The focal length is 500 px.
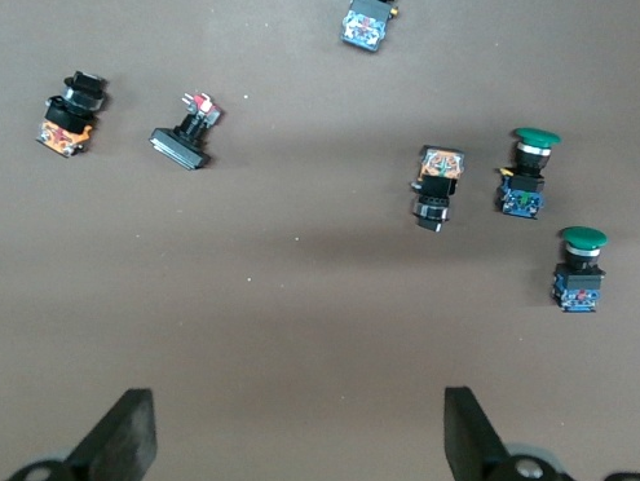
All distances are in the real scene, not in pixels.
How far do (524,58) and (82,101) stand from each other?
1.295 feet

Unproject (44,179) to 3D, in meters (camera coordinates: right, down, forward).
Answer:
(-0.275, -0.062, 0.501)

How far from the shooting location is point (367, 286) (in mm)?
513

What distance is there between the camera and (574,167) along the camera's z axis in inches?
18.04

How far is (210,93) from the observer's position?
0.461 meters

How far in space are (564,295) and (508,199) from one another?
111 mm

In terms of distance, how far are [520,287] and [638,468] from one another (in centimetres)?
27.0

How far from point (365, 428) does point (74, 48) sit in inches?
19.37

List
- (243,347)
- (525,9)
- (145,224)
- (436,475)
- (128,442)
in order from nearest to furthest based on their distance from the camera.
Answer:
(128,442) < (525,9) < (145,224) < (243,347) < (436,475)

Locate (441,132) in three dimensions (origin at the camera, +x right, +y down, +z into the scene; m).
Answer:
(0.113, -0.100, 0.457)

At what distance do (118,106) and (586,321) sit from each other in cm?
51.1

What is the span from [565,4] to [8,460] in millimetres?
784

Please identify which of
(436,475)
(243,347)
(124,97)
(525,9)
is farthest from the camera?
(436,475)

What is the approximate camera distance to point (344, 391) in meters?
0.556

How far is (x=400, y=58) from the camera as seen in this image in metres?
0.439

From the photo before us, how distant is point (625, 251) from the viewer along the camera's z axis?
48.1 centimetres

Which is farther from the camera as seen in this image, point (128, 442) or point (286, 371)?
point (286, 371)

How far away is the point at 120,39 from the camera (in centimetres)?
45.1

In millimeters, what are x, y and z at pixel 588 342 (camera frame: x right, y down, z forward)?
(280, 105, 515)

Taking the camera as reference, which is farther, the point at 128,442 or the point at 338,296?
the point at 338,296

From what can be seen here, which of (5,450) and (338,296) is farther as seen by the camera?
(5,450)

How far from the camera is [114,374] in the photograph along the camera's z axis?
571 mm

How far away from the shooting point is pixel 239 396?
1.865 ft
